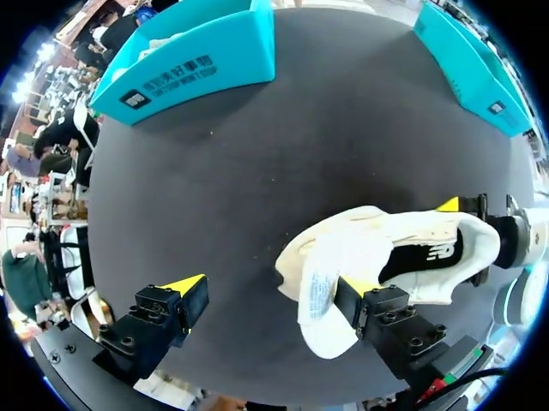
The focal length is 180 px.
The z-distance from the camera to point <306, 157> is 0.232 m.
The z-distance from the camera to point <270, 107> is 0.244 m.
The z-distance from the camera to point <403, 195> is 0.206 m.
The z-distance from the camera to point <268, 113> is 0.244 m.
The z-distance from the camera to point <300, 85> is 0.236 m.
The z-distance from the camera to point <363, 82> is 0.218 m.
